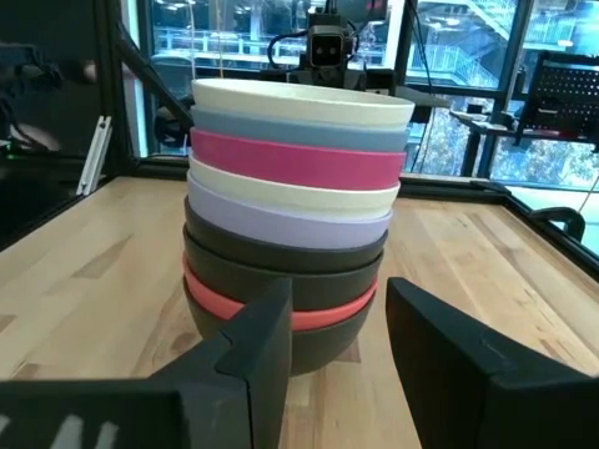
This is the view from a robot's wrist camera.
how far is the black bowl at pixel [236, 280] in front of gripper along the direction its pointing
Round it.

~12 centimetres.

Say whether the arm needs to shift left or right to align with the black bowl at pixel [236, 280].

Left.

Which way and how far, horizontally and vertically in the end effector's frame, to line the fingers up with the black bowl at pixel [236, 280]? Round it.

The gripper should go 5 centimetres to the left and 6 centimetres down.

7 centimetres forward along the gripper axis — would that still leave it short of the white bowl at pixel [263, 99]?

Yes.

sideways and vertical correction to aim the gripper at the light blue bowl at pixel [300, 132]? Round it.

Left by 1 centimetre, then up by 3 centimetres.

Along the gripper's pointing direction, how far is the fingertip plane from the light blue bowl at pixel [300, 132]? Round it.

~12 centimetres.

